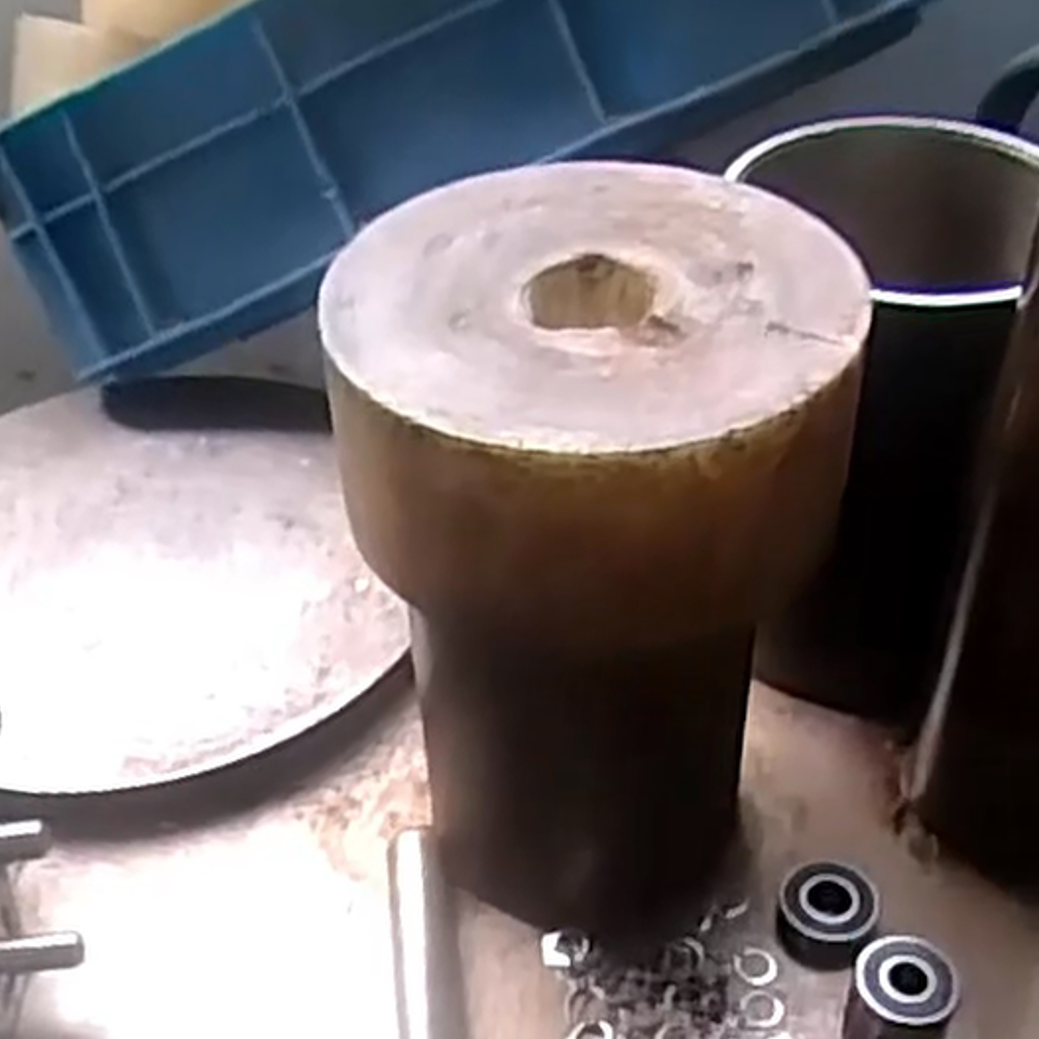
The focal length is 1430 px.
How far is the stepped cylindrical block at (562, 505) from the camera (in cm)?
46.1
